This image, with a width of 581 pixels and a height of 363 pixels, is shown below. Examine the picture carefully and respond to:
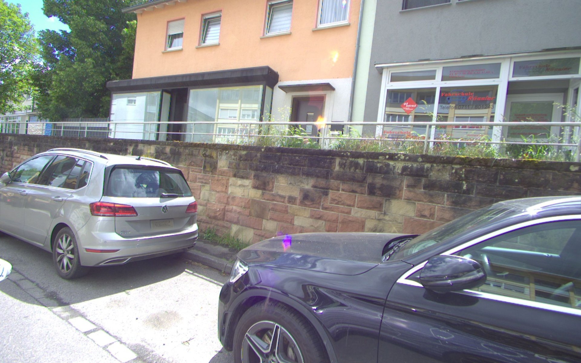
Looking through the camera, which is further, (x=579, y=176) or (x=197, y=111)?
(x=197, y=111)

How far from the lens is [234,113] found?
426 inches

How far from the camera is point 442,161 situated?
3830 mm

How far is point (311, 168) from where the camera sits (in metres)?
4.82

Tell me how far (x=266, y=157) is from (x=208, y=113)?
255 inches

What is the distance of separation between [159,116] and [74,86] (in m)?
5.48

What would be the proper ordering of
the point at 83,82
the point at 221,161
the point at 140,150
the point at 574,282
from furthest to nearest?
the point at 83,82 → the point at 140,150 → the point at 221,161 → the point at 574,282

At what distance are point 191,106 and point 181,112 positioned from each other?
1629 millimetres

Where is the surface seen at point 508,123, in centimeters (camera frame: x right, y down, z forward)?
(263, -77, 363)

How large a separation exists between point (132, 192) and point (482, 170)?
4305mm

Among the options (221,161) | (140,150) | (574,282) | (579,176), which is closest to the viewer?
(574,282)

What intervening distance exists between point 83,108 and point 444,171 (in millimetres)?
16492

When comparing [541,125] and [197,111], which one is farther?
[197,111]

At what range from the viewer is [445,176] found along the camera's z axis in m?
3.84

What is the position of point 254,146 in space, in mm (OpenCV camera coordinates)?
(-703, -785, 5682)

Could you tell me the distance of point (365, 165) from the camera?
4364mm

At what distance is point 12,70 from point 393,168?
92.3 ft

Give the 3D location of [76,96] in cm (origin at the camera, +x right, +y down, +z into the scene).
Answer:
(-1028, -426, 1427)

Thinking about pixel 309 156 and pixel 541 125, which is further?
pixel 309 156

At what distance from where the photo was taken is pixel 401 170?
4.11m

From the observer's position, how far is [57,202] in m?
3.82

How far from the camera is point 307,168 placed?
4.84 meters

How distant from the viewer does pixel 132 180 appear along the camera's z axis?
386 centimetres
